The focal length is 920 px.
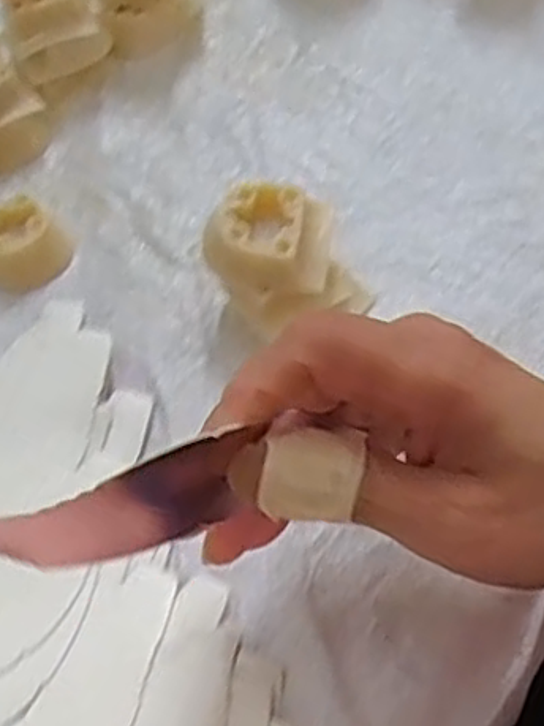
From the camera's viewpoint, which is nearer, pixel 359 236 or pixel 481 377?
pixel 481 377

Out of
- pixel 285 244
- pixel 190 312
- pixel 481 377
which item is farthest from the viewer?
pixel 190 312

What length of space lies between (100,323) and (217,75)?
0.144 m

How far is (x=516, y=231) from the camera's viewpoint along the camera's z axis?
1.212 ft

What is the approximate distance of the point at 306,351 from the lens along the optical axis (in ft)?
0.684

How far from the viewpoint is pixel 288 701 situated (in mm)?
279

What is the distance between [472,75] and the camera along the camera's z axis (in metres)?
0.417

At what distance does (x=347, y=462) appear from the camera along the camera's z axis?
223 mm

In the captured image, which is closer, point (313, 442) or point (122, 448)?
point (313, 442)

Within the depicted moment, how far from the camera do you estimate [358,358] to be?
0.683 feet

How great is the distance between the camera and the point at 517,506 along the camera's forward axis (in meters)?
0.216

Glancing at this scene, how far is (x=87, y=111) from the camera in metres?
0.417

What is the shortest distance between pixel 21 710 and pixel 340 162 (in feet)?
0.812

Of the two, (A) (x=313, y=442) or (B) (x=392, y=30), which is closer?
(A) (x=313, y=442)

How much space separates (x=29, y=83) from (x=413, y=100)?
0.173 meters

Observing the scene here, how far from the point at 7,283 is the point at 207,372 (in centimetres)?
9.1

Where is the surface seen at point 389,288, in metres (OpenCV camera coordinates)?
(0.046, -0.029, 0.361)

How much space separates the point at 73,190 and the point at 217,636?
0.203m

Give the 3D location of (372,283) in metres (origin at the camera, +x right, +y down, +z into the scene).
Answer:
(0.040, -0.031, 0.363)

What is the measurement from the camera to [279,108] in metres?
0.412

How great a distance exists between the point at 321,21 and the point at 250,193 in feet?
0.538

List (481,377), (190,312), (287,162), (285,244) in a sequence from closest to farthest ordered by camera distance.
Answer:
(481,377) → (285,244) → (190,312) → (287,162)

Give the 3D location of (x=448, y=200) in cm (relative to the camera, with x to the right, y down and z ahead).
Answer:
(7.3, -6.8, 38.1)
